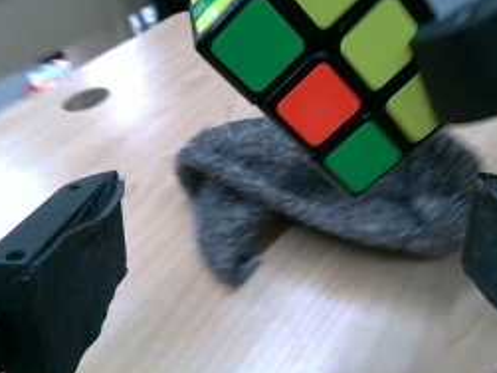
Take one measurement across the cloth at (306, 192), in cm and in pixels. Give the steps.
Physical size ≈ 16.0 cm
Edge pixels: (190, 209), (480, 169)
Apparent size = √((480 - 190)² + (209 - 169)²) = 293 px
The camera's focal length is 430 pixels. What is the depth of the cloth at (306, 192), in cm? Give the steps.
Depth = focal length × physical size / apparent size = 430 × 16.0 / 293 = 23.5 cm
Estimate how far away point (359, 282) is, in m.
0.215
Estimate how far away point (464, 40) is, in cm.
9.3
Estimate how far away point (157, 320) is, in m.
0.218
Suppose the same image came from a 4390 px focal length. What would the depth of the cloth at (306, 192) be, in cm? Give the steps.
Depth = focal length × physical size / apparent size = 4390 × 16.0 / 293 = 239.7 cm
